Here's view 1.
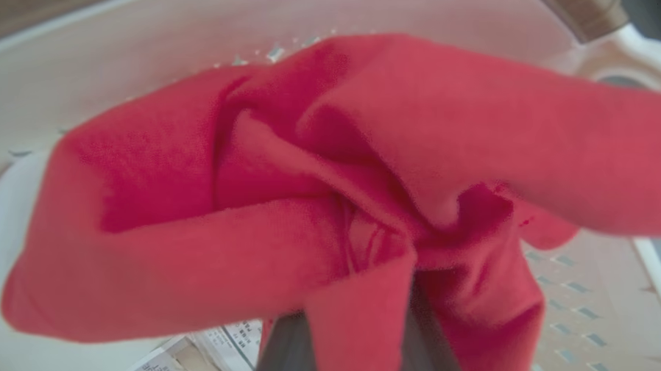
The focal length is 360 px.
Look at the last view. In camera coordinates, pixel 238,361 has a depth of 212 millimetres.
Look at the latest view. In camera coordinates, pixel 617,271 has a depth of 111 millimetres.
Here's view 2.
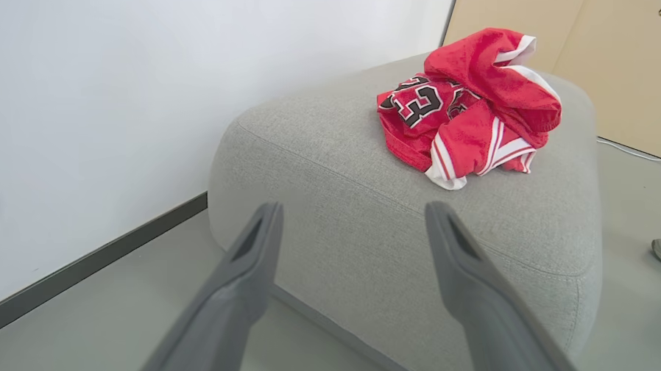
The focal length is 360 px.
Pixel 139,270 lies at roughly 669 millimetres from the camera.
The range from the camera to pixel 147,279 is 655 millimetres.
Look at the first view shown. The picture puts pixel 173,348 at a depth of 204 millimetres.
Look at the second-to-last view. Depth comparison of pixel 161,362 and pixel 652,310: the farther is pixel 161,362.
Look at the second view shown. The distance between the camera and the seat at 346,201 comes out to 425 millimetres.
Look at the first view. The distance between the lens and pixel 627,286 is 109 millimetres.
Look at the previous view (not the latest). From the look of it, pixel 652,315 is 104 millimetres from the camera.
